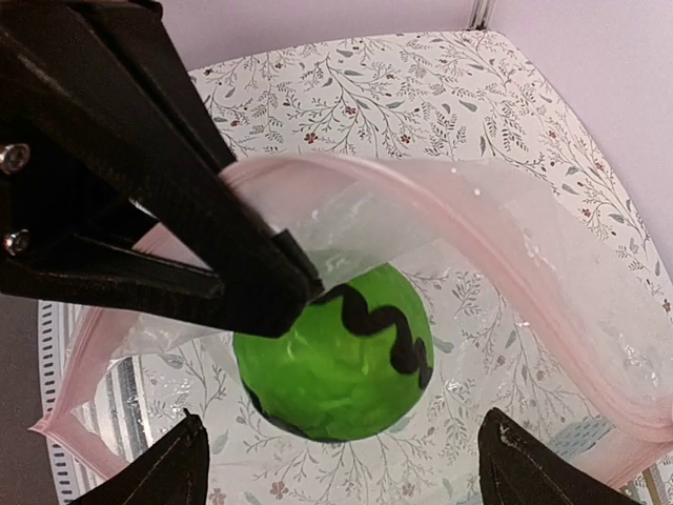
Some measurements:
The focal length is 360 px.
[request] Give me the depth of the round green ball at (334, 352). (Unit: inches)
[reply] 4.5 inches.
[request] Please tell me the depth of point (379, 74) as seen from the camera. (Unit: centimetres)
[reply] 52.2 centimetres.
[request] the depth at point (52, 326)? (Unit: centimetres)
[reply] 34.4 centimetres.
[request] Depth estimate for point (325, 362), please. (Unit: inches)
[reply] 4.5 inches.
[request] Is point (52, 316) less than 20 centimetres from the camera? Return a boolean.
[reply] False
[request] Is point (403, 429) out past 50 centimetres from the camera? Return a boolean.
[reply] False
